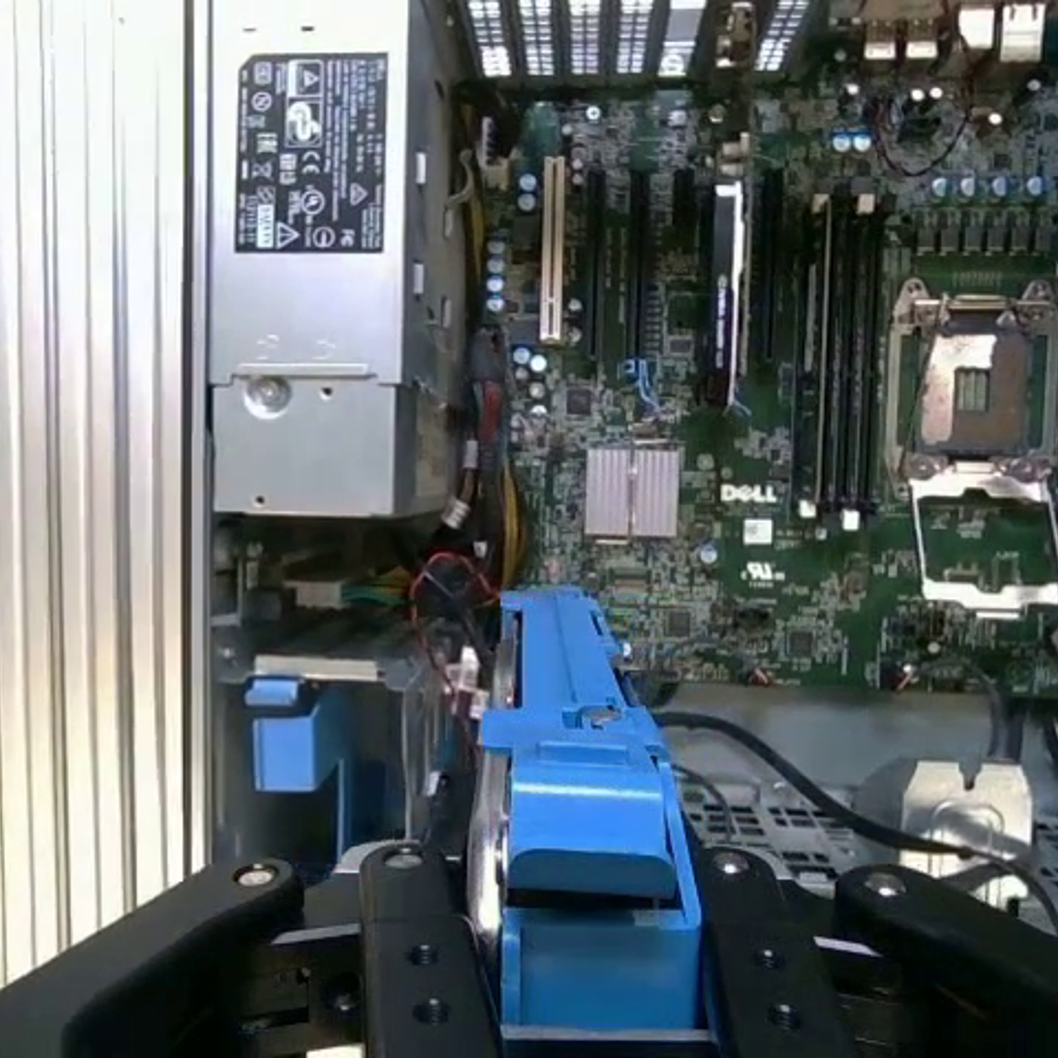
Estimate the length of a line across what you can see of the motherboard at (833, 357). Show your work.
True size ≈ 29.9 cm
Endpoints: (828, 683), (839, 55)
Size in the image = √((839 − 828)² + (683 − 55)²) = 628 px
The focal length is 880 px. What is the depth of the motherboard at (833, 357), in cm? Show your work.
Distance from the camera = focal length × true size / size in the image = 880 × 29.9 / 628 = 41.9 cm
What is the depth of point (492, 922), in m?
0.102
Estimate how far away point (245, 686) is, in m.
0.312
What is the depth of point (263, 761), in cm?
31.1
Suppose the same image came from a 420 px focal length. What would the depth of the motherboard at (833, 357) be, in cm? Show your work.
Distance from the camera = focal length × true size / size in the image = 420 × 29.9 / 628 = 20.0 cm
